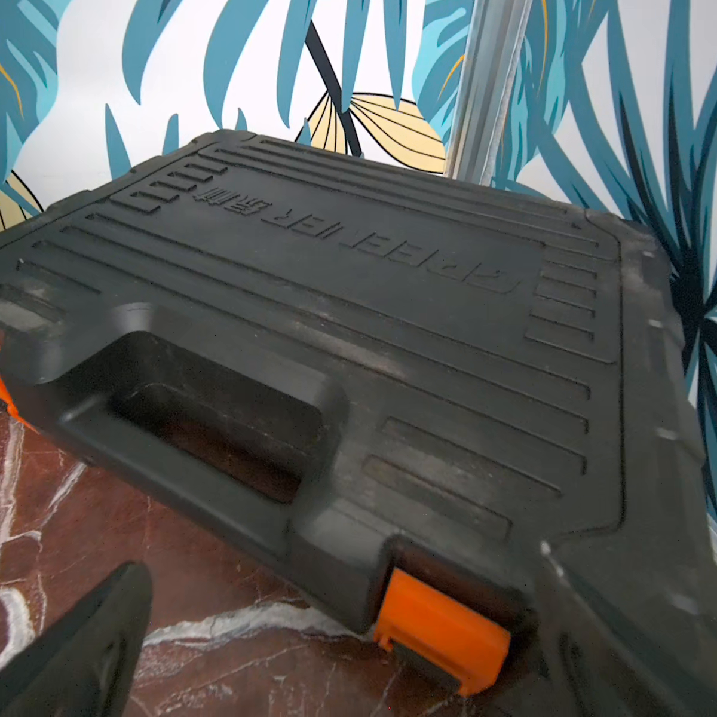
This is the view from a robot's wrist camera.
The gripper's remaining advance to be level with the black case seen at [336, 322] is 108 mm.
Lining up the fingers on the black case means moving them 3 mm to the left and 17 mm up.
